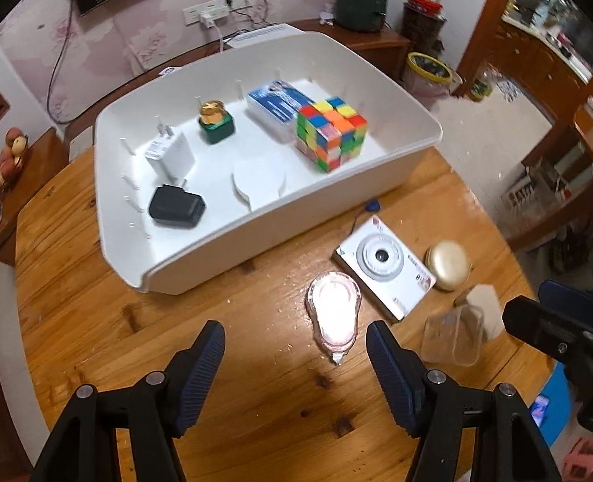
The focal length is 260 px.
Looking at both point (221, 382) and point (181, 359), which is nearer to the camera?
point (181, 359)

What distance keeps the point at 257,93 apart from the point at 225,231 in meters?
0.22

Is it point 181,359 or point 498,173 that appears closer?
point 181,359

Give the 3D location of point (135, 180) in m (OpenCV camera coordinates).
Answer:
(-0.198, -0.078, 0.273)

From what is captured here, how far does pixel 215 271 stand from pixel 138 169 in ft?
0.62

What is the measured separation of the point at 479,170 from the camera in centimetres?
109.6

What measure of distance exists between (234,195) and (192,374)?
0.21m

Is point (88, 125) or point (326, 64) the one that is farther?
point (88, 125)

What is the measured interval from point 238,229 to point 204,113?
0.595 feet

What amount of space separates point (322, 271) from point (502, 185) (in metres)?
1.41

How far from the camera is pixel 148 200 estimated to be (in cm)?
26.3

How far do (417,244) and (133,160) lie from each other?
1.175 feet

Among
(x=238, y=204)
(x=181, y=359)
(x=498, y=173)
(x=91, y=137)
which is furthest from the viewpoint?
(x=498, y=173)

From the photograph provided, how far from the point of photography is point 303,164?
11.05 inches

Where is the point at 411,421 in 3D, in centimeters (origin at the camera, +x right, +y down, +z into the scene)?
(3.6, 5.4, 6.0)

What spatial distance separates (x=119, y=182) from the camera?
22.5 cm

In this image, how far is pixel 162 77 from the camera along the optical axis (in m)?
0.23

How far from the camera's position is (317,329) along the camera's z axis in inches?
8.15

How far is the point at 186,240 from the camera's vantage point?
0.24 metres

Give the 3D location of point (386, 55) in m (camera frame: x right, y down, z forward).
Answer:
(0.463, -0.972, 1.048)

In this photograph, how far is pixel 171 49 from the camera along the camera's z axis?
837 millimetres

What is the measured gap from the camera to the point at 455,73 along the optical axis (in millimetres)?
1171

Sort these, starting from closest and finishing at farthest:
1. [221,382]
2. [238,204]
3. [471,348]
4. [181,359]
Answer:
[181,359], [471,348], [221,382], [238,204]
